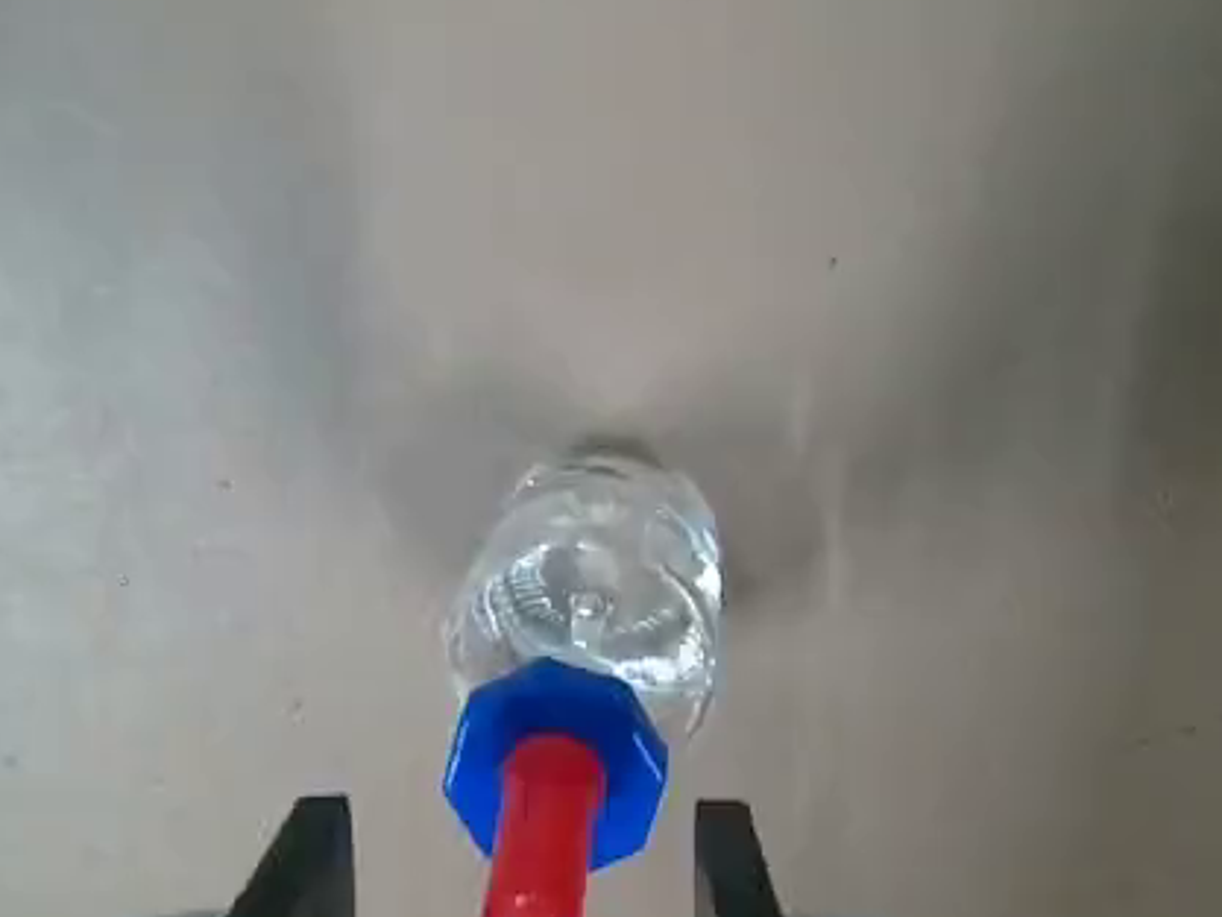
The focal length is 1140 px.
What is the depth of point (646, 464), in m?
0.267
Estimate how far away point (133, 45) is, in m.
0.258
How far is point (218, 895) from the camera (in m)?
0.320
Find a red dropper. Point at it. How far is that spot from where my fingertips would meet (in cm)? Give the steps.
Where the fingertips would meet: pixel (528, 848), depth: about 15.6 cm
Red dropper: pixel (549, 774), depth: about 16.9 cm
Ahead = object depth - fingertip depth = 16.9 - 15.6 = 1.3 cm
Right of the fingertips: about 0.2 cm
Down from the fingertips: about -0.6 cm
Distance = sqrt(ahead^2 + right^2 + down^2) = sqrt(1.3^2 + 0.2^2 + (-0.6)^2) = 1.4 cm
